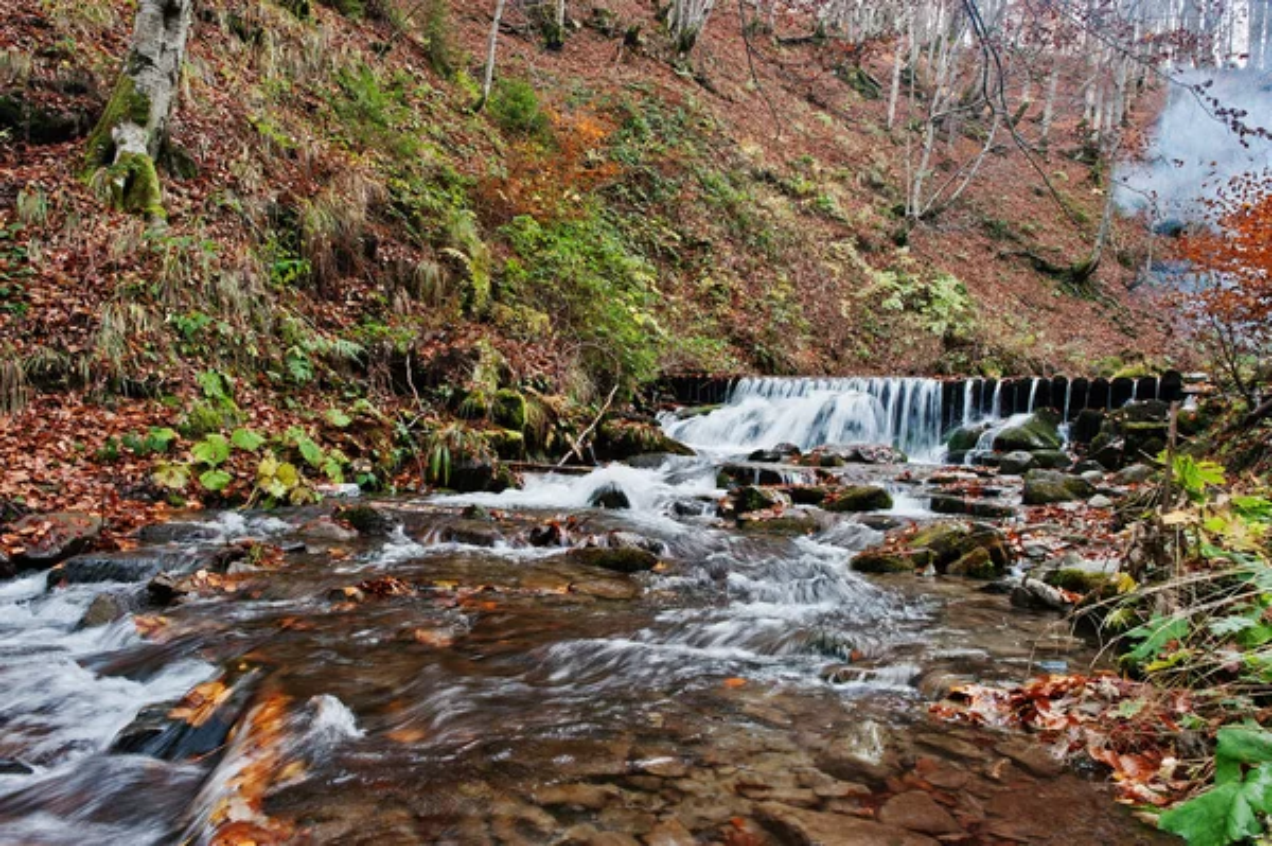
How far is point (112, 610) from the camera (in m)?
4.176
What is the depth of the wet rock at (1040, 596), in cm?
483.6
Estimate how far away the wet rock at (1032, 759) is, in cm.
264.5
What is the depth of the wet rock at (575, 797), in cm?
231.2
